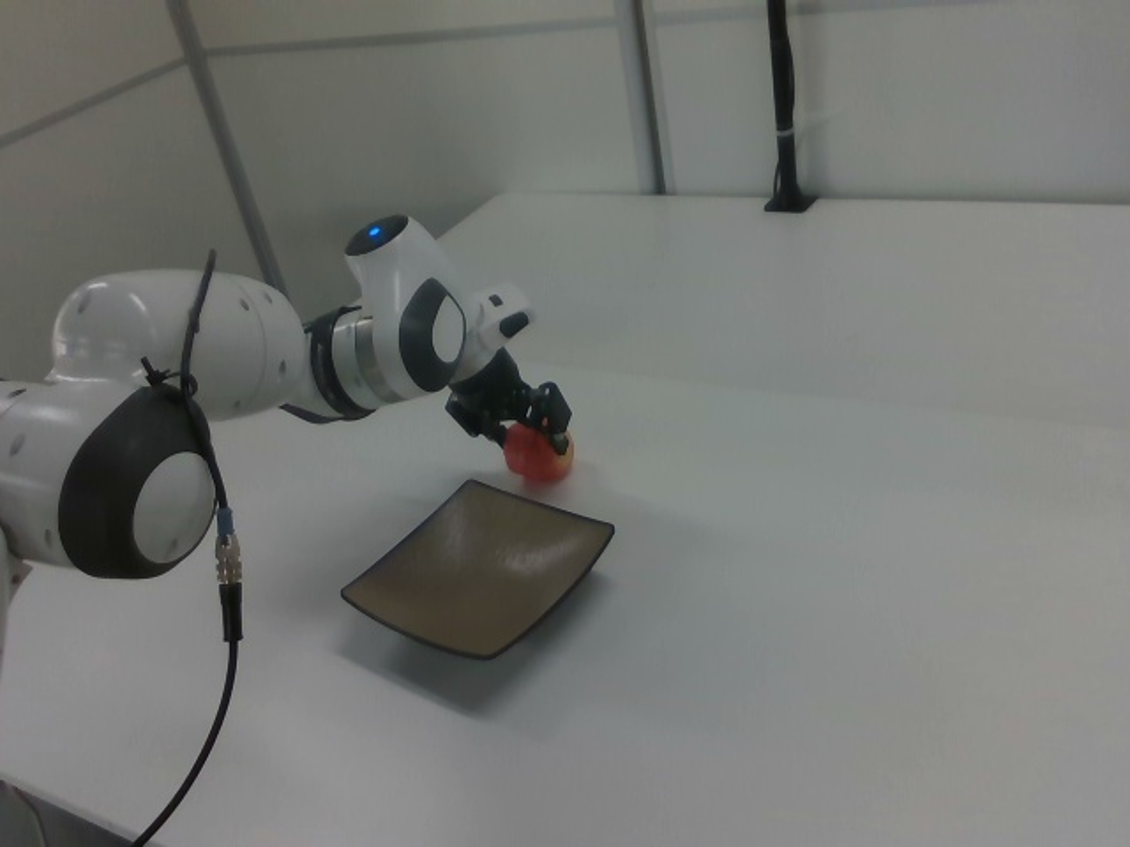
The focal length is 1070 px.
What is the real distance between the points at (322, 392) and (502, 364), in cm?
21.1
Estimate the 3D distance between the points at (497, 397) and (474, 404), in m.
0.027
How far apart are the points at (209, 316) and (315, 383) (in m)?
0.287
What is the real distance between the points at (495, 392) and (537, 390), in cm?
5.0
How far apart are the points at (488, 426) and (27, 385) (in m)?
0.602
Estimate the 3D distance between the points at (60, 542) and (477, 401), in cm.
57.2
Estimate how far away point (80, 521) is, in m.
0.606
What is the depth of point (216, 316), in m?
0.725
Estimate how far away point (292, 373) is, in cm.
79.4
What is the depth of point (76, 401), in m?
0.645
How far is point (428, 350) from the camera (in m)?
0.978
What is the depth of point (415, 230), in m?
1.021
